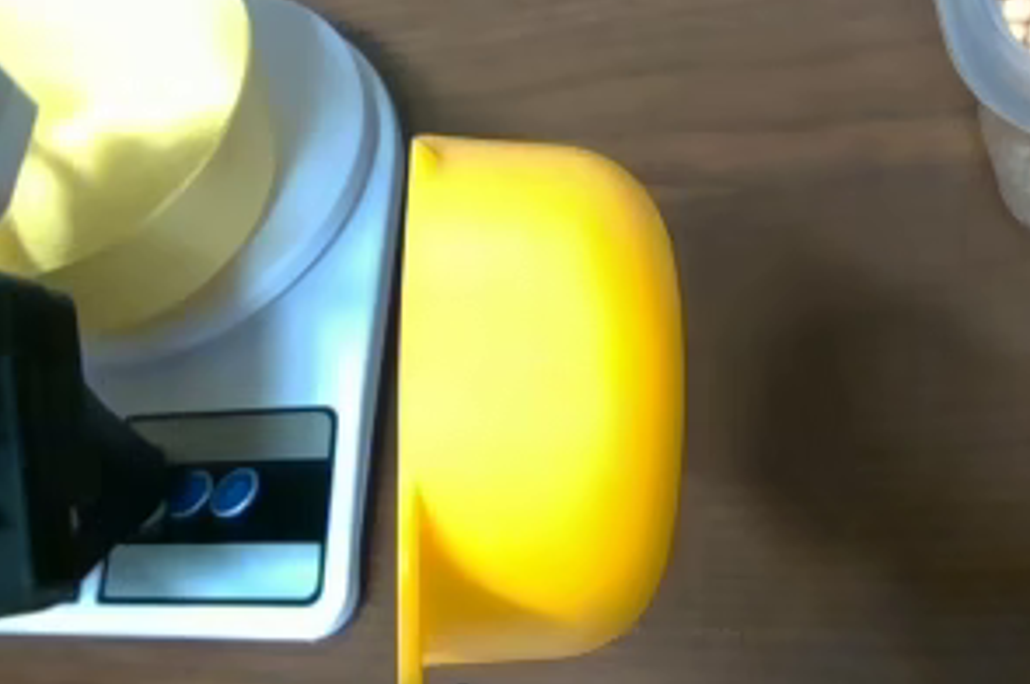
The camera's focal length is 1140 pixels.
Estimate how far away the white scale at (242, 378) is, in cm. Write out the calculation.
Real size ≈ 18.6 cm
Opposite edges: (154, 638), (380, 78)
Size in the image = sqrt((380 - 154)^2 + (638 - 78)^2) = 604 px
Depth = focal length * real size / size in the image = 1140 * 18.6 / 604 = 35.1 cm
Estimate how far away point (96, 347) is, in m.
0.336
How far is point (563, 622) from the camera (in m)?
0.116
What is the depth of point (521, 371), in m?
0.111
